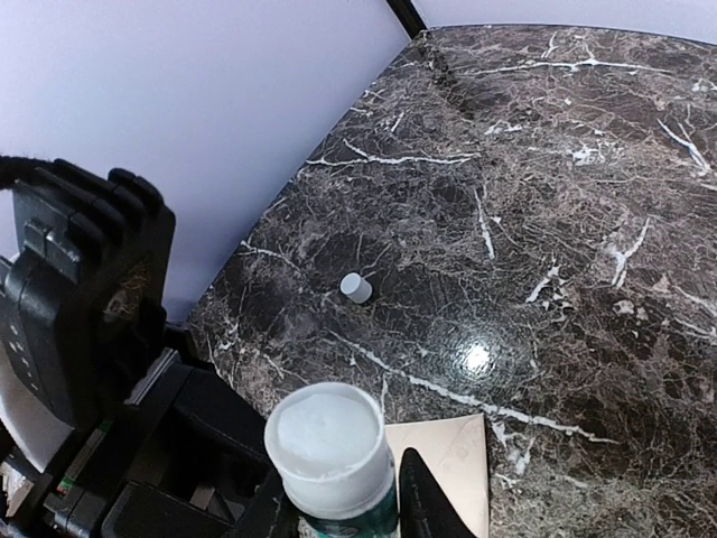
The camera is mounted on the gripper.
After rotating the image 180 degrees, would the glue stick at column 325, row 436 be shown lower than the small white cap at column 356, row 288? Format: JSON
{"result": "no"}
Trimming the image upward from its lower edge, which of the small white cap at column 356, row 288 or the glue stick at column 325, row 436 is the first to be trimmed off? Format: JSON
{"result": "the glue stick"}
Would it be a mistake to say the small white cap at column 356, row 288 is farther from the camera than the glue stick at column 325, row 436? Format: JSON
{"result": "no"}
